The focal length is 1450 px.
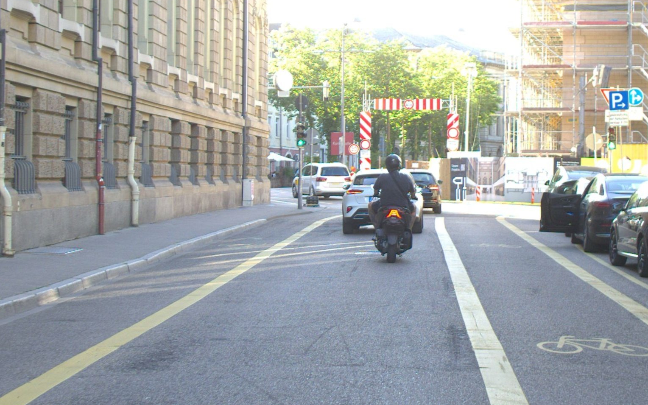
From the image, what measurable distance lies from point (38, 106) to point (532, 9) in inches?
1899

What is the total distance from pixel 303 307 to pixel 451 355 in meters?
4.08

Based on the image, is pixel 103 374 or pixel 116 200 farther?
pixel 116 200

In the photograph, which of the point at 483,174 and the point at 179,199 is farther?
the point at 483,174

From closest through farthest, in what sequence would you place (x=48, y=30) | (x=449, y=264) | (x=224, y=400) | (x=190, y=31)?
(x=224, y=400) < (x=449, y=264) < (x=48, y=30) < (x=190, y=31)

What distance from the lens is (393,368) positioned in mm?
10767

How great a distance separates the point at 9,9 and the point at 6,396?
13.7 m

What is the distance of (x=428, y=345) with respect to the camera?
12.3 meters

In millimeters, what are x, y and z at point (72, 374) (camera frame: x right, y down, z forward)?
(-1848, 1253, 10641)

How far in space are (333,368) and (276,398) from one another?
1.31 metres

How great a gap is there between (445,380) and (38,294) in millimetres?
7755

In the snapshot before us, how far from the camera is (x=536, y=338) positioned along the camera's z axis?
13156mm

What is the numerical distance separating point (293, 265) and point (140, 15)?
12.4 m

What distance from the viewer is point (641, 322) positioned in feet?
48.8

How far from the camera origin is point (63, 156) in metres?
26.2

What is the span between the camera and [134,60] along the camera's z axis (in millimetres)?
32569

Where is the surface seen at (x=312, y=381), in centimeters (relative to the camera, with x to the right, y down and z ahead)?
(-8, 125, 1020)

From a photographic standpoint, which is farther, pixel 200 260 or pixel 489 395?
pixel 200 260

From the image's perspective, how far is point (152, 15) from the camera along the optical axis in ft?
119

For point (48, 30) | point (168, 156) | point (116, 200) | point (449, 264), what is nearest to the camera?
point (449, 264)

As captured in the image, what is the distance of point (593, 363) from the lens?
11592mm

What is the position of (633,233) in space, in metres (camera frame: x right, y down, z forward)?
(4.87, 0.49, 22.97)

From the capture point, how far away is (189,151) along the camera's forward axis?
4039 cm
